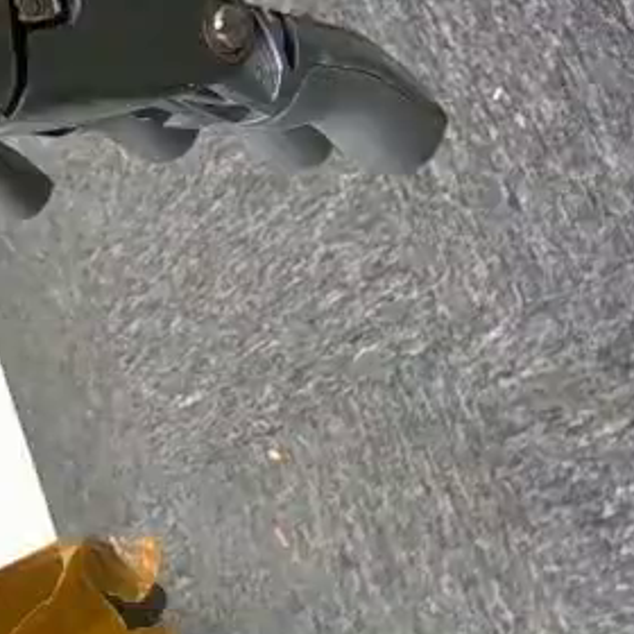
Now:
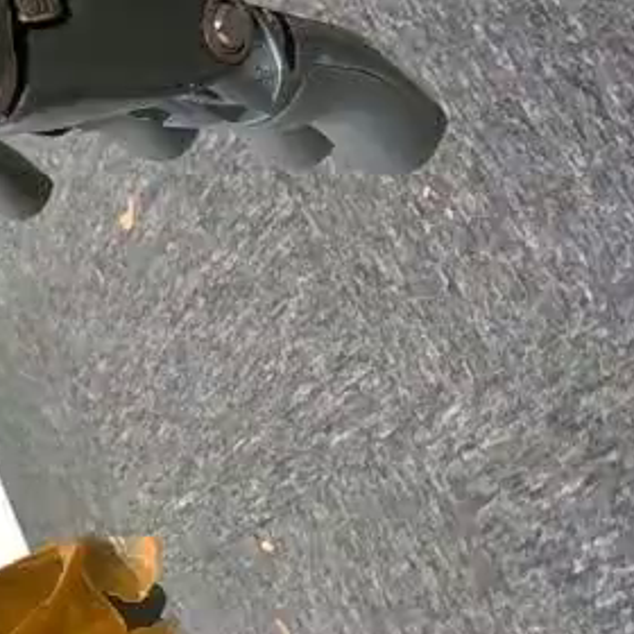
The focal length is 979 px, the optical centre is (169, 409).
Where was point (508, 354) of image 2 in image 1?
[564, 279]
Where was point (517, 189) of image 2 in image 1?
[603, 98]
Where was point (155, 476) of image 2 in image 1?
[162, 370]
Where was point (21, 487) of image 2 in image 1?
[20, 369]
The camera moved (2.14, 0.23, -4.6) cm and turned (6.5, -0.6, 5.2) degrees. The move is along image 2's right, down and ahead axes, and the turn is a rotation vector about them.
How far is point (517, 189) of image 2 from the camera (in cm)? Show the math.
Same point in image 1: (603, 98)
Lens distortion: small
Corrected for the turn = (603, 98) rotated by (-6.5, 0.6, -5.2) degrees = (577, 178)
Parallax in x = 577 - 517 = 60 px
Pixels from centre = 577 - 169 = 408 px
Depth = (focal length × move right - pixels from centre × move ahead) / parallax = (979 × 2.14 - 408 × (-4.6)) / 60 = (2095.06 - (-1876.8)) / 60 = 3971.86 / 60 = 66.2 cm
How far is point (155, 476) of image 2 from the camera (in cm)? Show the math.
Same point in image 1: (162, 370)
Lens distortion: small
Corrected for the turn = (162, 370) rotated by (-6.5, 0.6, -5.2) degrees = (174, 481)
Parallax in x = 174 - 155 = 19 px
Pixels from centre = 174 - 169 = 5 px
Depth = (focal length × move right - pixels from centre × move ahead) / parallax = (979 × 2.14 - 5 × (-4.6)) / 19 = (2095.06 - (-23)) / 19 = 2118.06 / 19 = 111.5 cm
